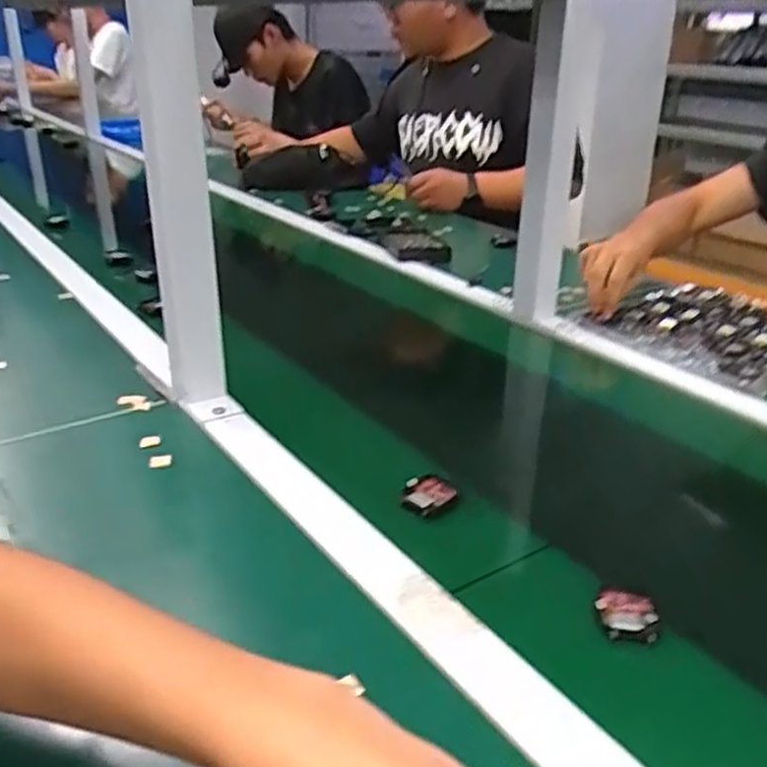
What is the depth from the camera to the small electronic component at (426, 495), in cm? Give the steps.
Edges: (402, 496), (458, 496)
Physical span across the line of sight ≈ 4.4 cm
Apparent span = 458 − 402 = 56 px
Focal length ≈ 750 px
Depth = focal length × physical span / apparent span = 750 × 4.4 / 56 = 58.9 cm
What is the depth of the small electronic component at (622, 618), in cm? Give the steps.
Edges: (596, 616), (659, 616)
Physical span across the line of sight ≈ 4.0 cm
Apparent span = 659 − 596 = 63 px
Depth = focal length × physical span / apparent span = 750 × 4.0 / 63 = 47.6 cm
